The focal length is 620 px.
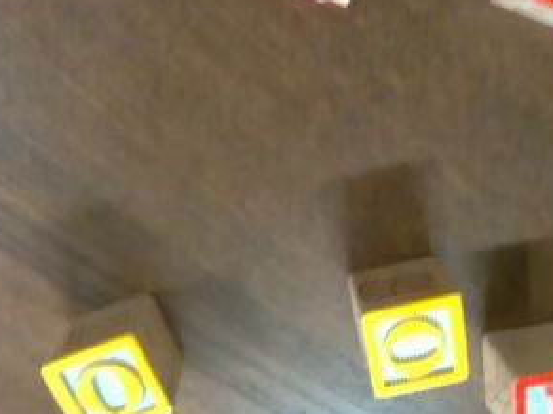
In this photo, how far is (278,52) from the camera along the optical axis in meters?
0.192

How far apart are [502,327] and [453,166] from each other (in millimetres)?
63

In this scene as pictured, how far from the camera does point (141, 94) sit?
194mm

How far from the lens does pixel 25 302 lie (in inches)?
8.30

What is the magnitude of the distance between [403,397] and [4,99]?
16.9cm

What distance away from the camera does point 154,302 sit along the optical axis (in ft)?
0.690

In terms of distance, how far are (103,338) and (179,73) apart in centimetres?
8.4

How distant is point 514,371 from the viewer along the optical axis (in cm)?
19.1

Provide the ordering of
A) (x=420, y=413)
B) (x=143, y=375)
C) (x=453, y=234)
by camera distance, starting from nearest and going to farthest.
1. (x=143, y=375)
2. (x=453, y=234)
3. (x=420, y=413)

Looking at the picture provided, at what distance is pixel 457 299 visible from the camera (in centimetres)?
17.9

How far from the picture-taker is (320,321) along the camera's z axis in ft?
0.712

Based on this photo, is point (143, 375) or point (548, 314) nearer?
point (143, 375)

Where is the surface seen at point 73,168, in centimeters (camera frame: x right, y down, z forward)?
(-6.4, -1.2, 19.9)

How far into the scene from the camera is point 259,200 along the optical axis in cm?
20.4

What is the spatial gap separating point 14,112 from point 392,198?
122 millimetres

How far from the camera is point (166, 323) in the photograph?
213 millimetres

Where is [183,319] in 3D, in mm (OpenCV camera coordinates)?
(-32, 40, 215)

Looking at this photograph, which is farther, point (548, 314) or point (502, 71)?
point (548, 314)

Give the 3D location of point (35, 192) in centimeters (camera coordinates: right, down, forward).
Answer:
(-7.6, -0.4, 20.0)

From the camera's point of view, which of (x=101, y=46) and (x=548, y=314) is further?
(x=548, y=314)

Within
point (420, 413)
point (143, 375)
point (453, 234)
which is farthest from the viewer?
point (420, 413)

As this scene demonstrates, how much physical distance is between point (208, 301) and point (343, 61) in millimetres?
92

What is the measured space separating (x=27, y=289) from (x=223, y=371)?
73 mm
